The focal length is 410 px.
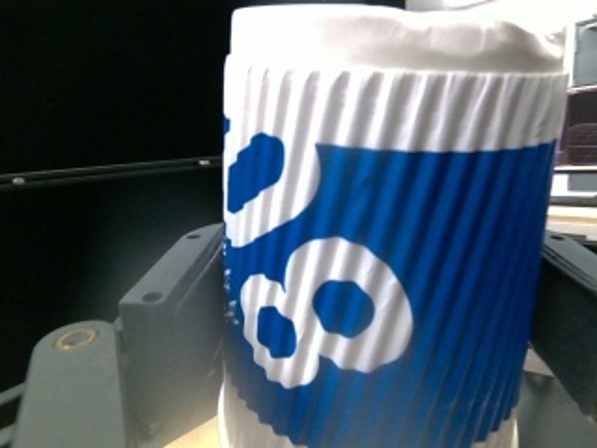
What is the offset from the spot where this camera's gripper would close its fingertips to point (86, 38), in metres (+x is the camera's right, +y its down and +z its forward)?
(-0.591, -0.512, 1.037)

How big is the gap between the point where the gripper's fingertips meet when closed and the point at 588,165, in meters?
1.874

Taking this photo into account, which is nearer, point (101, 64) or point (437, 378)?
point (437, 378)

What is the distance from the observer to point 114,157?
124.5 cm

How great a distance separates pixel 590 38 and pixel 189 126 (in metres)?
3.969

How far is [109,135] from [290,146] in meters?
1.314

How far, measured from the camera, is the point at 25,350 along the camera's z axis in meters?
1.138

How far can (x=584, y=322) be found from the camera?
6.9 centimetres

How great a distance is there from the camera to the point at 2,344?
43.53 inches

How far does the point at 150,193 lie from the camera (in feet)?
4.341

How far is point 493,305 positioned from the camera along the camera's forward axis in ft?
0.199

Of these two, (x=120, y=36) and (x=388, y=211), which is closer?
(x=388, y=211)

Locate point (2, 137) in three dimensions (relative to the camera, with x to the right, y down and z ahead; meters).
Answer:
(-0.730, -0.216, 1.067)

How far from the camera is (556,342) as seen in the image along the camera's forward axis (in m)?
0.077

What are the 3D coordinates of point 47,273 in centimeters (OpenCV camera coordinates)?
(-67.8, 13.4, 115.9)

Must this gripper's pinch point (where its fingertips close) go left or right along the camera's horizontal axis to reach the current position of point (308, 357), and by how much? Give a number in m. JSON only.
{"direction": "left", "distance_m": 0.017}

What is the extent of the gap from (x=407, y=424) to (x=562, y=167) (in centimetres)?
194.9

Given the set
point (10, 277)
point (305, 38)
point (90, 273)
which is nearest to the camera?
point (305, 38)

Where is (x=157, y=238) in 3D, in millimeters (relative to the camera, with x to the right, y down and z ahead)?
(-451, 45, 1355)

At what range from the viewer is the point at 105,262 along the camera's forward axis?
125.3 cm

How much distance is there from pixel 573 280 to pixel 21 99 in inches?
50.91

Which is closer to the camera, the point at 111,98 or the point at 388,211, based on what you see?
the point at 388,211

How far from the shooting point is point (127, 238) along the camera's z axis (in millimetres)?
1290

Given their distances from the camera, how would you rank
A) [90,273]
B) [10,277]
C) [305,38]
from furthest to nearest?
[90,273], [10,277], [305,38]

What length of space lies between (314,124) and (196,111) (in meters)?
1.425

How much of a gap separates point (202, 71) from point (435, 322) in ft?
4.786

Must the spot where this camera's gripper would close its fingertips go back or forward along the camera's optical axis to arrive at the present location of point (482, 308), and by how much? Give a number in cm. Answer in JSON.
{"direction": "back", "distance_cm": 5.1}
